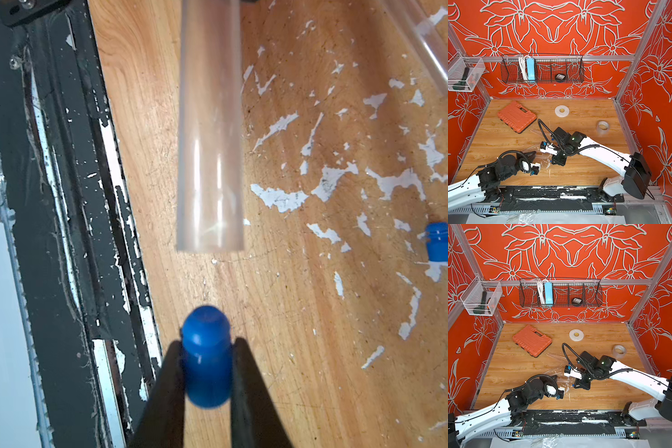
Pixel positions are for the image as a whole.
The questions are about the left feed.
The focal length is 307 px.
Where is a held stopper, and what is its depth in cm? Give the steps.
Position in the image: (206, 358)
Edge pixels: (182, 358), (232, 355)
Apparent size = √((232 - 182)² + (358 - 355)²) = 50 px
Actual size ≈ 1.3 cm
Depth = focal length × actual size / apparent size = 307 × 1.3 / 50 = 8.0 cm
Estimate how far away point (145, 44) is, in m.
0.24
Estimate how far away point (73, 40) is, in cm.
25.8
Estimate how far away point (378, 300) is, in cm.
19.9
